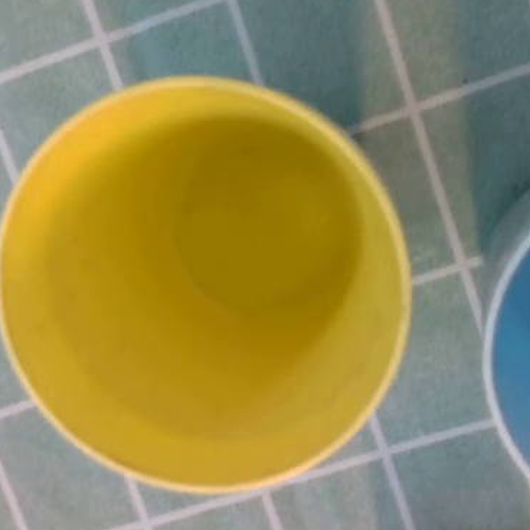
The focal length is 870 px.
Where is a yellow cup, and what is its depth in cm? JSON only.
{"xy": [202, 264], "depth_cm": 25.0}
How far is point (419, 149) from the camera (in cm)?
24.9
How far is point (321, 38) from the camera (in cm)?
24.6
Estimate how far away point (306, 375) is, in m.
0.199
